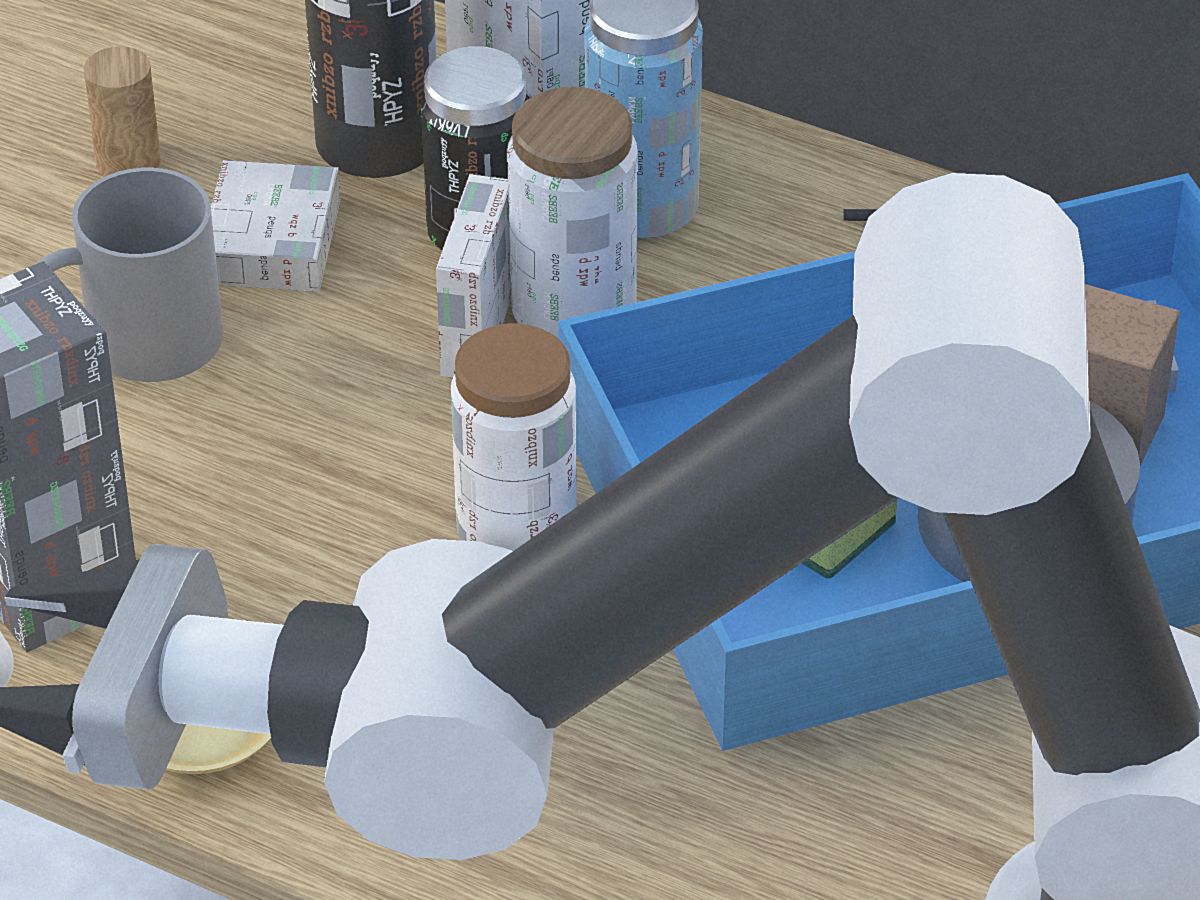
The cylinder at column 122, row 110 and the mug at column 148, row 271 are 0.18 meters apart.
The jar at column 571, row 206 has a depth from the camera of 2.00 meters.
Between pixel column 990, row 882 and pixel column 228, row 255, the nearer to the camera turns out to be pixel column 990, row 882.
